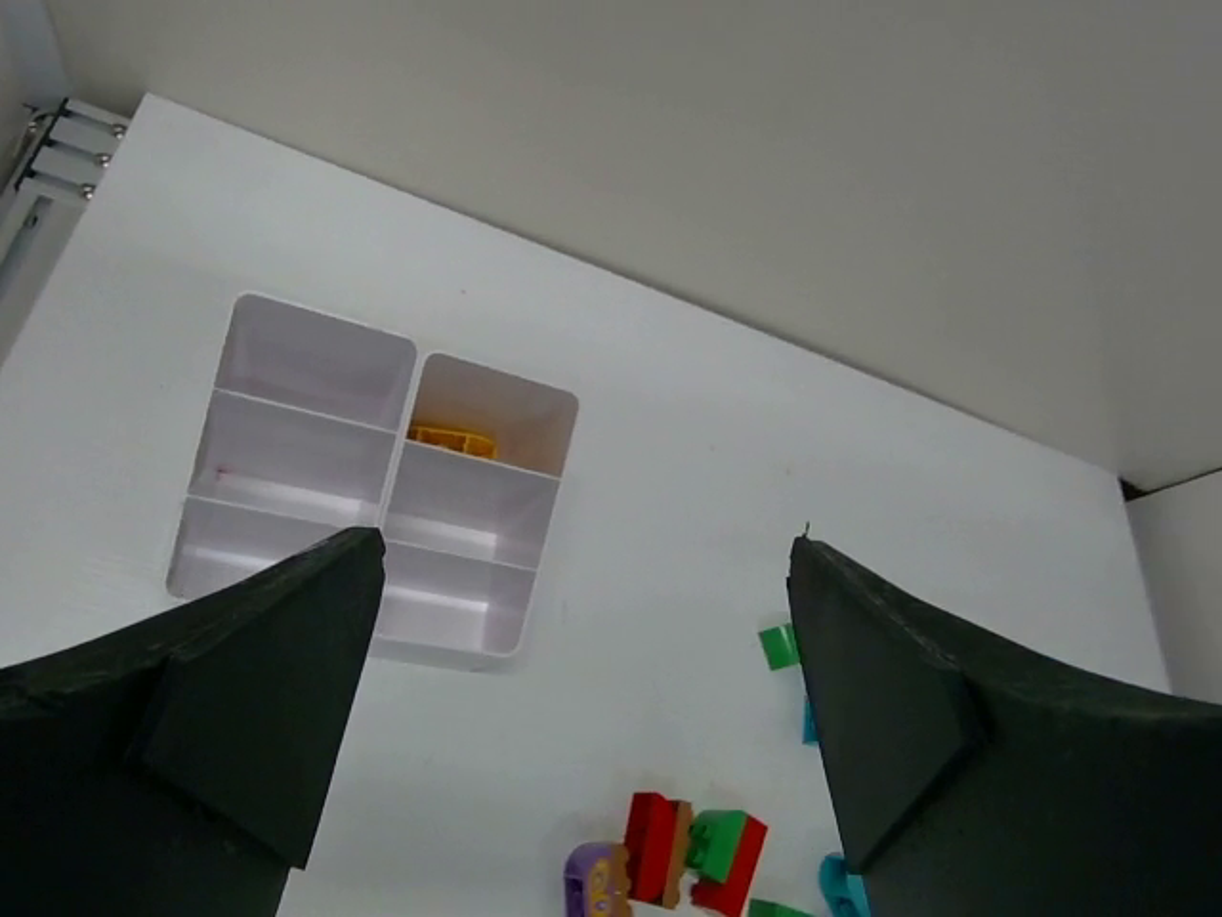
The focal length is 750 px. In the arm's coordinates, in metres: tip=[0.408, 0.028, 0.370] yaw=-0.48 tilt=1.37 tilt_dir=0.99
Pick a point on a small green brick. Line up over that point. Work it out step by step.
Small green brick: at (715, 831)
Spot straight below the gripper: (333, 736)
Gap right in the image: about 0.246 m
Gap up in the image: about -0.049 m
Image right, in the arm's axes = (cos(yaw), sin(yaw)) = (cos(-0.48), sin(-0.48)) = (0.887, -0.462)
Image up, in the arm's axes = (-sin(yaw), cos(yaw)) = (0.462, 0.887)
Move = gap right * image right + gap up * image up = 0.246 * (0.887, -0.462) + (-0.049) * (0.462, 0.887) = (0.196, -0.157) m
Goal = tip + move = (0.408, 0.028) + (0.196, -0.157) = (0.604, -0.129) m
Distance to move = sqrt(0.196^2 + (-0.157)^2) = 0.251 m
Already lined up (within 0.02 m)? 0.251 >= 0.02, so no
